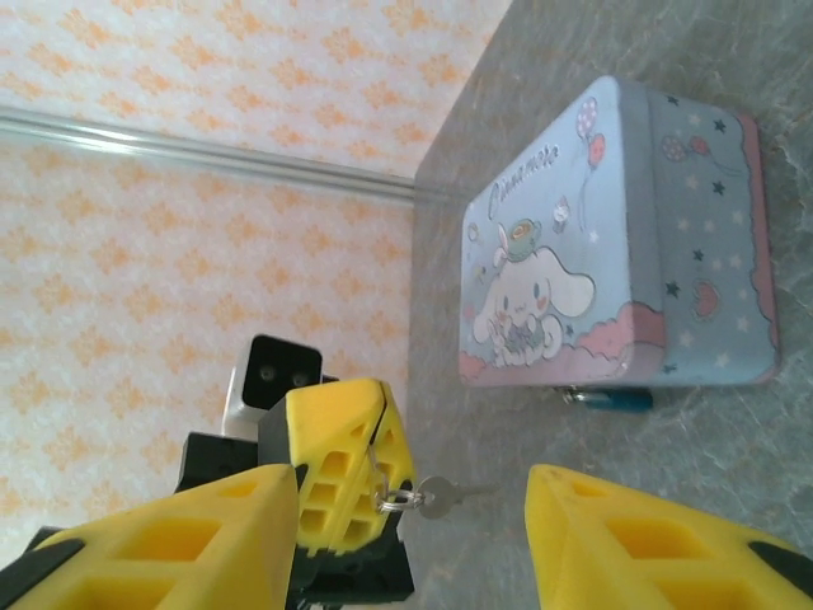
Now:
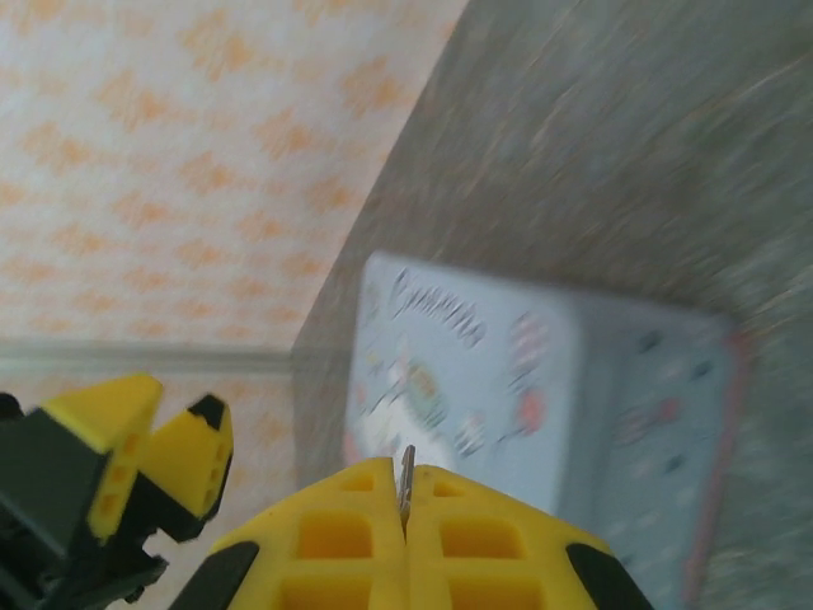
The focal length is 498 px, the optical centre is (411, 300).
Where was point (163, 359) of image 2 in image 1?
[298, 170]
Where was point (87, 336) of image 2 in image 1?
[236, 137]
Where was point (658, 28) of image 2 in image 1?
out of view
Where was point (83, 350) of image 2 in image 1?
[231, 151]
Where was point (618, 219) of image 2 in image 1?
out of view
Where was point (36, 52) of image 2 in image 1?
out of view
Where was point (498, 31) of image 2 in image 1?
out of view
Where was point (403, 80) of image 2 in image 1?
out of view
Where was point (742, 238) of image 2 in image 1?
out of view
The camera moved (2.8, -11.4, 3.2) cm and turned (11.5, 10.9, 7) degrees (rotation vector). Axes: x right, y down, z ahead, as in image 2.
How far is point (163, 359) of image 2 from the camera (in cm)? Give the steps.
Same point in image 1: (298, 170)
Lens distortion: small
With the camera's turn undone = (298, 170) rotated by (-11.5, -10.9, -7) degrees = (188, 289)
Parallax in y = 289 - 359 = -70 px
Pixels from centre = 289 - 300 = -11 px
Depth = (focal length · move down - pixels from centre · move ahead) / parallax = (498 · (-11.4) - (-11) · 3.2) / (-70) = (-5677.2 - (-35.2)) / (-70) = -5642 / (-70) = 80.6 cm
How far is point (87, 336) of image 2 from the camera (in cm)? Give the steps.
Same point in image 1: (236, 137)
Lens distortion: small
With the camera's turn undone = (236, 137) rotated by (-11.5, -10.9, -7) degrees = (117, 262)
Parallax in y = 262 - 336 = -74 px
Pixels from centre = 262 - 300 = -38 px
Depth = (focal length · move down - pixels from centre · move ahead) / parallax = (498 · (-11.4) - (-38) · 3.2) / (-74) = (-5677.2 - (-121.6)) / (-74) = -5555.6 / (-74) = 75.1 cm
